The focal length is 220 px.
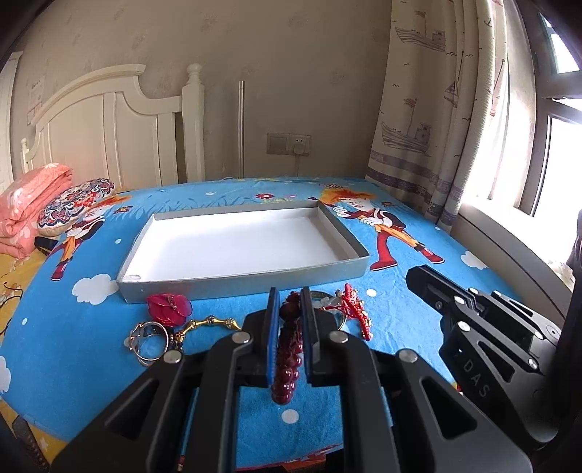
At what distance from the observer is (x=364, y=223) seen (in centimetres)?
40.3

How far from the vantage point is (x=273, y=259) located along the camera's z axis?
0.954ft

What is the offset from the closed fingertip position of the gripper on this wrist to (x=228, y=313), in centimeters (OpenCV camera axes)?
(-6.2, 3.9, 8.2)

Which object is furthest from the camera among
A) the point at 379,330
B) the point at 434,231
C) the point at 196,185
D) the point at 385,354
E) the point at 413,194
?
the point at 413,194

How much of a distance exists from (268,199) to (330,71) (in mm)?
667

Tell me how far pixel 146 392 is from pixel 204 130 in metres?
0.950

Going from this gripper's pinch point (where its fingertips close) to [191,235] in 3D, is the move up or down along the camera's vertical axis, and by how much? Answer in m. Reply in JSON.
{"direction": "up", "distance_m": 0.041}

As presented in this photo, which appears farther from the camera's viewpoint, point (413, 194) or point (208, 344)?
point (413, 194)

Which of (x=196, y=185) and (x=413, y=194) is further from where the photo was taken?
(x=413, y=194)

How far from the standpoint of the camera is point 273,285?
23.6cm

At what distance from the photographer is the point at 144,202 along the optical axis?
0.427 m

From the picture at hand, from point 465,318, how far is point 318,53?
977 millimetres

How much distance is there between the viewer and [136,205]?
413 millimetres

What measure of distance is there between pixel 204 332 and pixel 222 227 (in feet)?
0.631

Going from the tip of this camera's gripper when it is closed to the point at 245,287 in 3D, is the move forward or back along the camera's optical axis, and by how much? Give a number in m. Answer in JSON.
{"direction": "forward", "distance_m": 0.097}

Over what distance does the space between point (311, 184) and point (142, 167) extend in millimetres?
765

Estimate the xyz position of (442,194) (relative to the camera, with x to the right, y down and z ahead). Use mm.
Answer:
(355, -106, 430)

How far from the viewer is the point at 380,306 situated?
22.9cm

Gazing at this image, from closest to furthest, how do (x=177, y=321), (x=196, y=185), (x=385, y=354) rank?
(x=385, y=354)
(x=177, y=321)
(x=196, y=185)

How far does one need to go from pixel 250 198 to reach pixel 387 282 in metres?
0.332

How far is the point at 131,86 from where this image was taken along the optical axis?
1.990 ft

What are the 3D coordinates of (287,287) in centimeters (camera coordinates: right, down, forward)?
(-0.3, 5.2, 24.4)

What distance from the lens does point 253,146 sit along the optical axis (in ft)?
2.789

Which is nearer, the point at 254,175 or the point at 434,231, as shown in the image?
the point at 434,231

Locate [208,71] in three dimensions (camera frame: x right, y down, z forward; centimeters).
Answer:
(-32.7, -67.3, 67.1)

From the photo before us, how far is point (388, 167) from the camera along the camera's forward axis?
0.615 m

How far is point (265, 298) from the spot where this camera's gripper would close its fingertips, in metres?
0.110
